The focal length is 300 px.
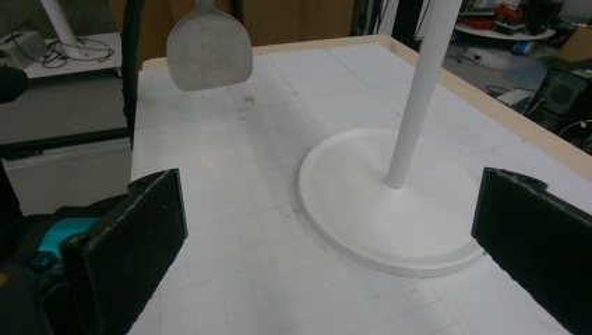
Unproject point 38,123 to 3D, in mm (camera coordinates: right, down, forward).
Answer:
(-1297, -219, 1517)

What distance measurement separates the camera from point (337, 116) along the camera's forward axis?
1.473 ft

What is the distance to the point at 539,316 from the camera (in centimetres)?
23.6

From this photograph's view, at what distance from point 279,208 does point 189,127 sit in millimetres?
196

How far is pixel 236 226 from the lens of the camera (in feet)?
0.967

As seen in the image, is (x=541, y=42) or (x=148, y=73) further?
(x=541, y=42)

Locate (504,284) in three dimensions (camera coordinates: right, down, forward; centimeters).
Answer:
(17.7, 9.9, 25.5)

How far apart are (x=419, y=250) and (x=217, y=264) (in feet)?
0.583

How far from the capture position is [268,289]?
9.78 inches

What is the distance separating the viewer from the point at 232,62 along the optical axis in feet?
1.118

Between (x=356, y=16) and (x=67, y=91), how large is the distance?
1.956 meters

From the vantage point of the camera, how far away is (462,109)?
0.473 meters

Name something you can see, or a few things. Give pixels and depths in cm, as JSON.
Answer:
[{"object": "flat blade", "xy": [208, 48], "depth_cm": 31.9}]

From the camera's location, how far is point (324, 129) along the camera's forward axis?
0.423 meters

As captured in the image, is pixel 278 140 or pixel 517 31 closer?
pixel 278 140

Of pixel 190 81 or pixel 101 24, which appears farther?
pixel 101 24

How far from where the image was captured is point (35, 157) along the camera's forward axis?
1.331m

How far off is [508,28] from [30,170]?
3.210 metres
